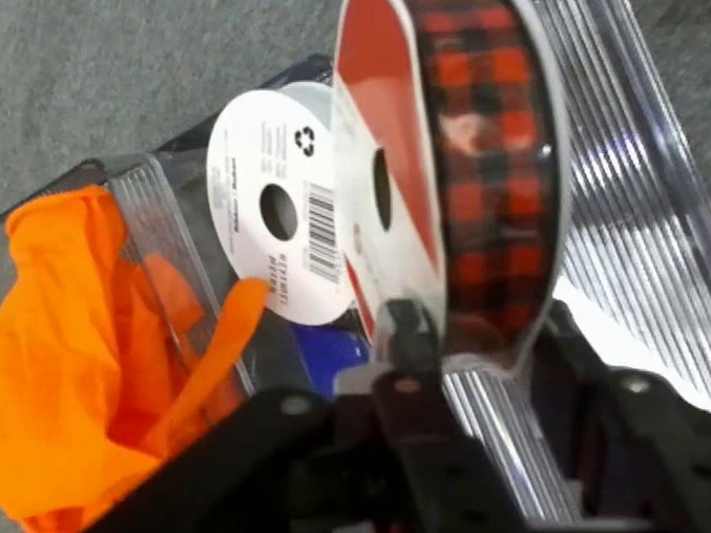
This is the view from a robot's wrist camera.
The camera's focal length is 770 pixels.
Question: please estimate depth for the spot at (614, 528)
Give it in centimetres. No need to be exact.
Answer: 10 centimetres

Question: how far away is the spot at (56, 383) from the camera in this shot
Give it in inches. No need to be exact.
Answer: 9 inches

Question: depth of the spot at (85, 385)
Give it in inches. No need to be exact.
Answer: 9 inches

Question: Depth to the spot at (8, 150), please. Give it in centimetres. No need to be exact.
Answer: 42 centimetres

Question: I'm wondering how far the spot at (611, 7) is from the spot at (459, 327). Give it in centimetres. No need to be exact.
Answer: 17 centimetres

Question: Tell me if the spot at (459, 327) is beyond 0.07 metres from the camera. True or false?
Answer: true

